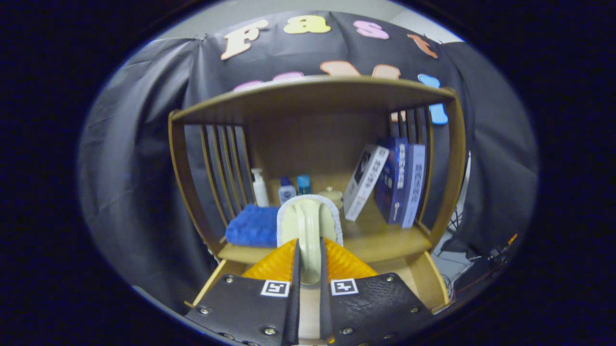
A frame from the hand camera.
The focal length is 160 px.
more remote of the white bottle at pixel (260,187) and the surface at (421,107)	the white bottle at pixel (260,187)
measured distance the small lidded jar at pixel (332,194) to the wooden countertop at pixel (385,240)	24 centimeters
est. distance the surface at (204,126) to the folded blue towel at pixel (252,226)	32 centimeters
